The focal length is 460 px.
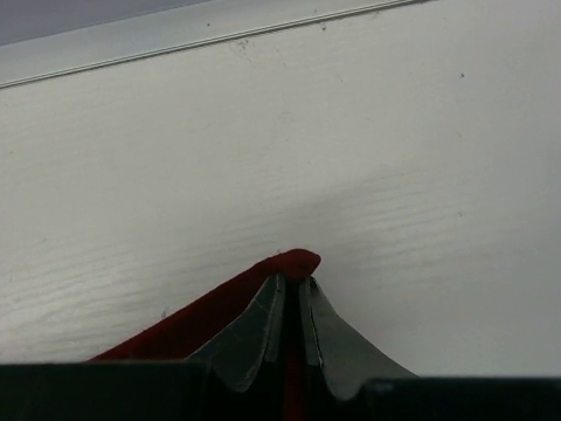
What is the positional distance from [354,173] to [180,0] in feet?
0.376

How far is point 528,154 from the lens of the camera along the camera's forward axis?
0.198 meters

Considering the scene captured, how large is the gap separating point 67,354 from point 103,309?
1.02 inches

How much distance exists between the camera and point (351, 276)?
7.81 inches

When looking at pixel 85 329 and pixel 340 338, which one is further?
pixel 85 329

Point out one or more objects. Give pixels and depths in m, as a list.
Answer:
- white wood-grain table (475, 154): 0.200 m
- aluminium rail (265, 16): 0.218 m

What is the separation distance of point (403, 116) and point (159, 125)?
110mm

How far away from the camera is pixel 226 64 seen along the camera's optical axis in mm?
213

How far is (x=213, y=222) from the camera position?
0.205 m

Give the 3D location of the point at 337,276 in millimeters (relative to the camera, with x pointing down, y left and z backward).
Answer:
(29, -25, -199)

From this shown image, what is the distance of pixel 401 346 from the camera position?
0.194 m

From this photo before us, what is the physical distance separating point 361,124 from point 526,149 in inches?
2.88

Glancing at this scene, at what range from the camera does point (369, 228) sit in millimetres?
200

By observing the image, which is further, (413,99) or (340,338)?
(413,99)

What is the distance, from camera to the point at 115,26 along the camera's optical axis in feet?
0.728

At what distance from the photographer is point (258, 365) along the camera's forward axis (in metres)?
0.077

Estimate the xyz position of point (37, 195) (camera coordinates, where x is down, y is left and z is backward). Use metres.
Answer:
(-0.006, 0.110, -0.212)
